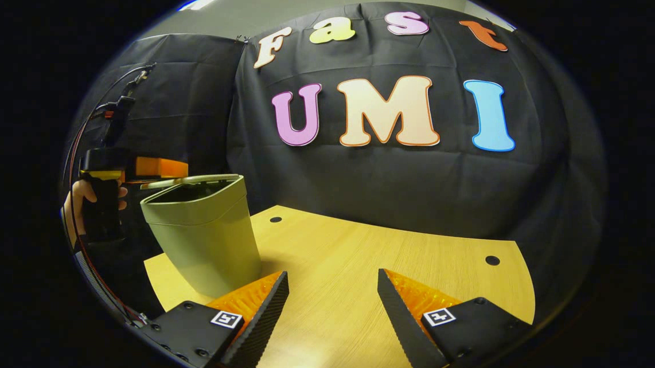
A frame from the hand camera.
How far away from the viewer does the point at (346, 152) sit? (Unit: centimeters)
roughly 69 centimeters
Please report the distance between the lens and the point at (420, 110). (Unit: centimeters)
roughly 52 centimeters
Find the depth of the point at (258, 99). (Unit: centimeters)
roughly 86 centimeters
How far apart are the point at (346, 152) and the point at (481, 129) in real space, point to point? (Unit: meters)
roughly 0.50 meters
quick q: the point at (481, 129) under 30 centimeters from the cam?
no
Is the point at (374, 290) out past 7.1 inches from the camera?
yes
